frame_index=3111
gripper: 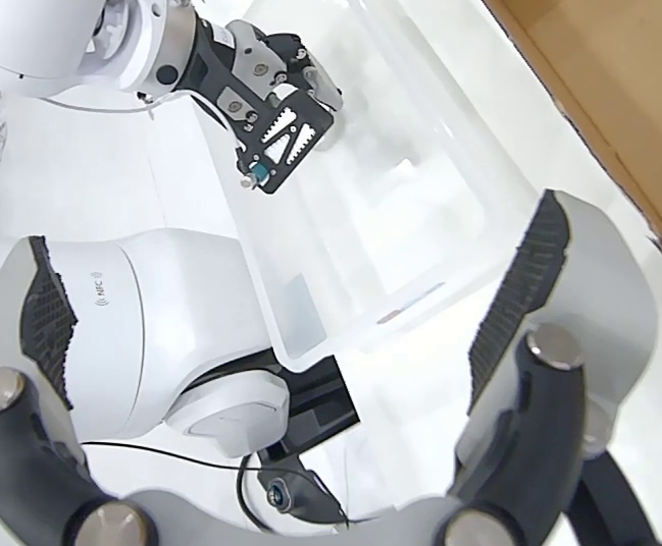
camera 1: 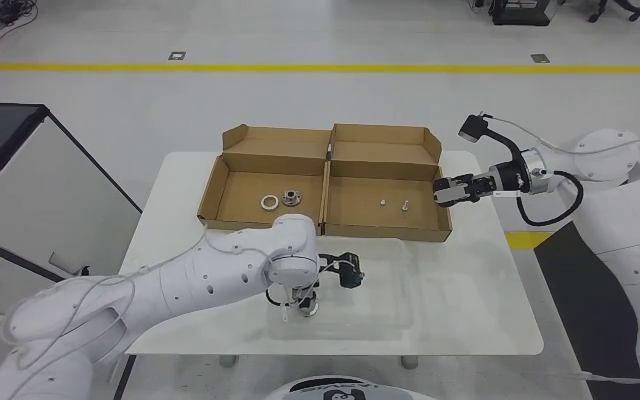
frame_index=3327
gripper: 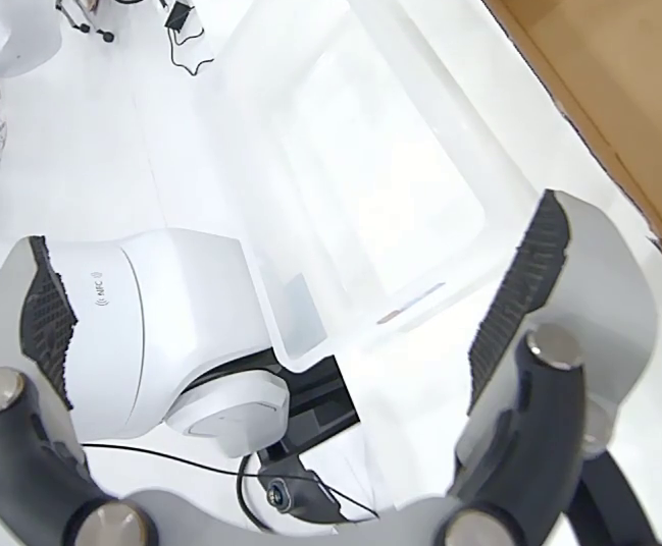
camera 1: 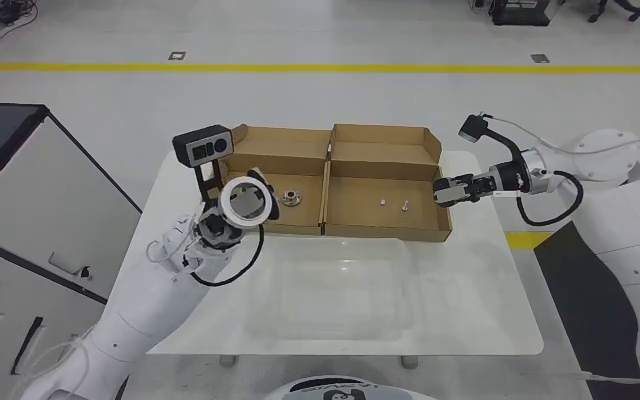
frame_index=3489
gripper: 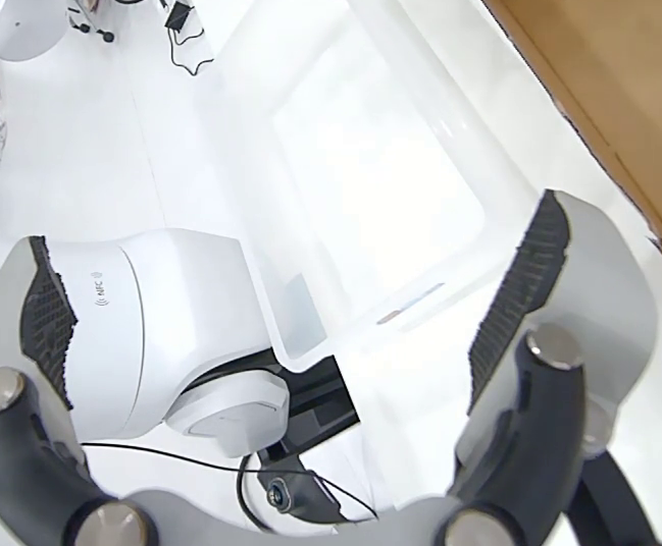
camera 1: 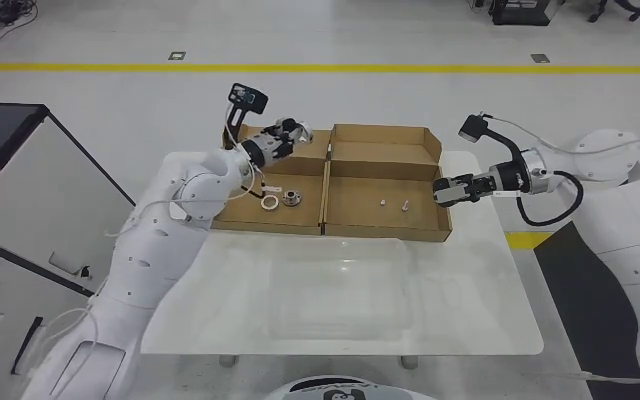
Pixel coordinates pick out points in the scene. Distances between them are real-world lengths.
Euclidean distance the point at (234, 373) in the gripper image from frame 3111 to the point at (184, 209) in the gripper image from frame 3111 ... 151.6 cm
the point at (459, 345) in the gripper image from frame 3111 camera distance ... 38.2 cm
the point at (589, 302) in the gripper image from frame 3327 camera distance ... 8.1 cm
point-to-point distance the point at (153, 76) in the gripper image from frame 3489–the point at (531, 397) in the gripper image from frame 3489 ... 246.9 cm
